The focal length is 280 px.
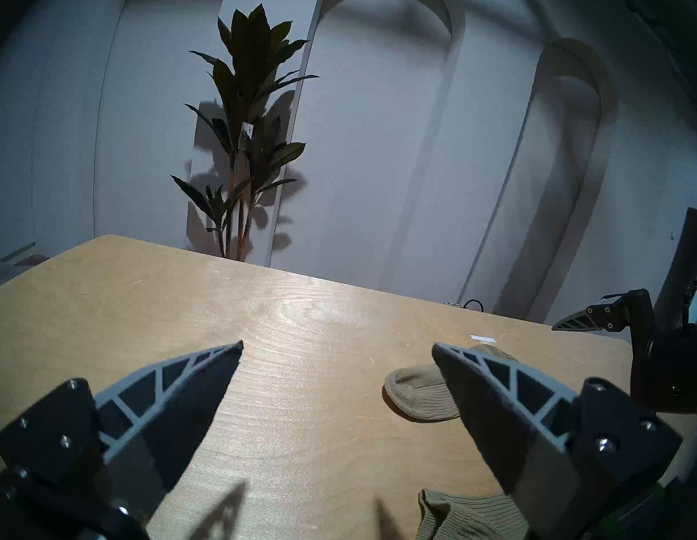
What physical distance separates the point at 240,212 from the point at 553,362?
143.9 centimetres

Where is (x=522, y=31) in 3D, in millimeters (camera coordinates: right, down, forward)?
(1021, -1389, 1285)

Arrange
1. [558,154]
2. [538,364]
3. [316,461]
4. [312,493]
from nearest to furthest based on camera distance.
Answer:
[312,493] → [316,461] → [538,364] → [558,154]

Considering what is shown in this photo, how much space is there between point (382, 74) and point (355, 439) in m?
1.83

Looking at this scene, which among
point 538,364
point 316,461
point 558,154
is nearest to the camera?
point 316,461

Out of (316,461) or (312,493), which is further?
(316,461)

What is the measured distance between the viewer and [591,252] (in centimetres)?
181.2

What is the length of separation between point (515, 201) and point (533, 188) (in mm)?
168

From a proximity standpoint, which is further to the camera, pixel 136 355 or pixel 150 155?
pixel 150 155

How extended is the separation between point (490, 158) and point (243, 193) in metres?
1.43

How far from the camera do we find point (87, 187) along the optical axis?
1506mm

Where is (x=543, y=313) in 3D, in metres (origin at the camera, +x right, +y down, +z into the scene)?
(1.503, 0.331, 1.998)

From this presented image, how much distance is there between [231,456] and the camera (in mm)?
175

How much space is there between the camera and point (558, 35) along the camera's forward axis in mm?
1289

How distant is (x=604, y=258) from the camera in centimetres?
184.2

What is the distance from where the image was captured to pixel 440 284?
5.980 ft

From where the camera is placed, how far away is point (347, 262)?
1905 millimetres

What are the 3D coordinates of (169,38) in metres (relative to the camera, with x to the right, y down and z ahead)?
(-1.039, -1.360, 1.288)

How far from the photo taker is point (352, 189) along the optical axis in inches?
68.35

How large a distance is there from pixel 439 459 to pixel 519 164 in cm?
207.9

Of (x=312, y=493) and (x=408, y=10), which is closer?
(x=312, y=493)

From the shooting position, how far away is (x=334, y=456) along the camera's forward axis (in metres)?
0.20

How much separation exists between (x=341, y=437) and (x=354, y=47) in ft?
6.15
